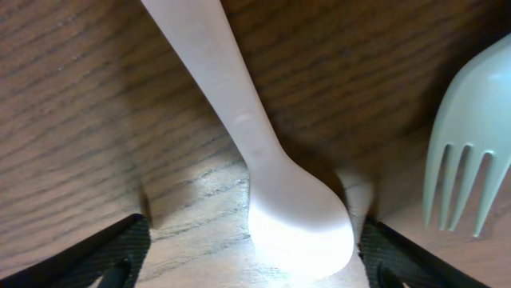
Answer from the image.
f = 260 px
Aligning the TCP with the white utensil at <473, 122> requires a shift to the right.
